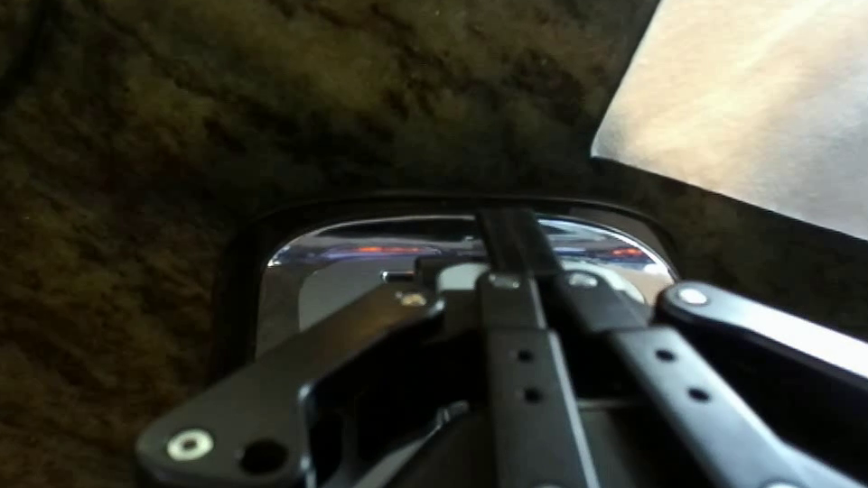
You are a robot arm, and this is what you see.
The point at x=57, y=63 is 0.0 centimetres above the counter.
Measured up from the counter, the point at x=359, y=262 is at 5.2 centimetres.
